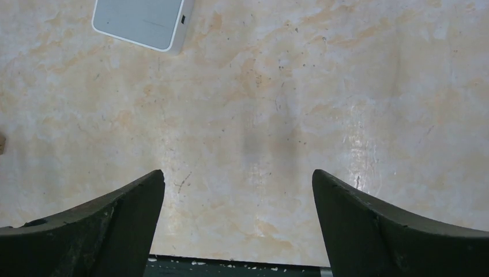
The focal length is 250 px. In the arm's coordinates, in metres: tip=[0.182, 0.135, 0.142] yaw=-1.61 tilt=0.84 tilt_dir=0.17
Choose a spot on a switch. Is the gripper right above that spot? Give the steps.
Switch: at (141, 20)
Spot straight below the gripper: (266, 153)
Gap right in the picture: about -0.133 m
Gap up in the picture: about 0.144 m
Picture right, in the arm's axes = (cos(yaw), sin(yaw)) = (cos(-1.61), sin(-1.61)) = (-0.039, -0.999)
Picture up, in the arm's axes = (-sin(yaw), cos(yaw)) = (0.999, -0.039)
Move = gap right * picture right + gap up * picture up = -0.133 * (-0.039, -0.999) + 0.144 * (0.999, -0.039) = (0.149, 0.127) m
Goal = tip + move = (0.182, 0.135) + (0.149, 0.127) = (0.331, 0.262) m
Length of the move = sqrt(0.149^2 + 0.127^2) = 0.196 m
Lined up (within 0.02 m)? 0.196 >= 0.02, so no
